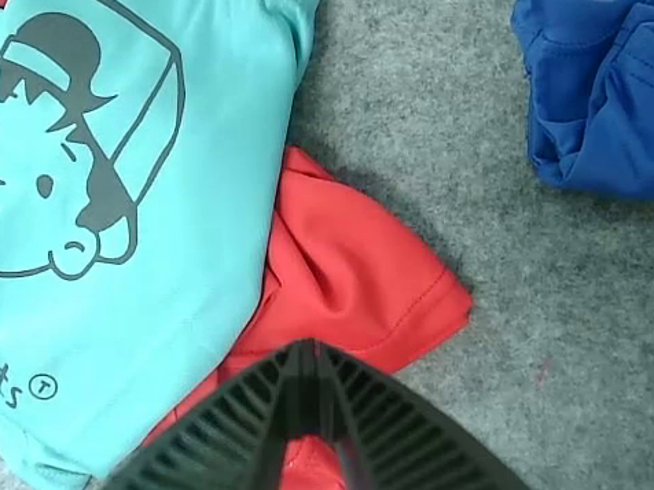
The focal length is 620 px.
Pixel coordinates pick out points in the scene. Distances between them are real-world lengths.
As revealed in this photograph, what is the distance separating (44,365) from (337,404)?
0.629 ft

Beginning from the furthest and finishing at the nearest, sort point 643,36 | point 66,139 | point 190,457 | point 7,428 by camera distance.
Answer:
point 7,428 → point 66,139 → point 643,36 → point 190,457

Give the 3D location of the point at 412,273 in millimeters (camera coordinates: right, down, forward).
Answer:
(35, 12, 251)

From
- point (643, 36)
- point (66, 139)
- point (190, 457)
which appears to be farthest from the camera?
point (66, 139)

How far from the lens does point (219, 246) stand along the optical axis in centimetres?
24.3

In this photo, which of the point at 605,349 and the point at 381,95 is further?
the point at 381,95

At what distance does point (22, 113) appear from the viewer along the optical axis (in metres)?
0.276

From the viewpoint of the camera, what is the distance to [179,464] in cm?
9.3

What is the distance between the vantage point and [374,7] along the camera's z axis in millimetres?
289

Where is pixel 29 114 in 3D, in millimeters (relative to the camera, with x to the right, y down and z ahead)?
(-128, -56, 275)

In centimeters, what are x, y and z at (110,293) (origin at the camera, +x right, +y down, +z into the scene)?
(-8.7, 1.9, 25.4)

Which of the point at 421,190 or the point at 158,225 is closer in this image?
the point at 158,225

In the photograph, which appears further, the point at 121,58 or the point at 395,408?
the point at 121,58

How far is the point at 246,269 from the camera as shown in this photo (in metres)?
0.241

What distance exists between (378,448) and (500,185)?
0.644ft

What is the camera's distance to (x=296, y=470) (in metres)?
0.245

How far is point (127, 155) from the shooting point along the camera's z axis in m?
0.258

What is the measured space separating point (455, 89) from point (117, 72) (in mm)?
148

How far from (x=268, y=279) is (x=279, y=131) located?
0.198 ft

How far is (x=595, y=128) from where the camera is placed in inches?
9.54

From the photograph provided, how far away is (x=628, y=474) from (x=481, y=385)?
69mm

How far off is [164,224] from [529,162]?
15.7 centimetres

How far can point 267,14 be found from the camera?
0.265 m
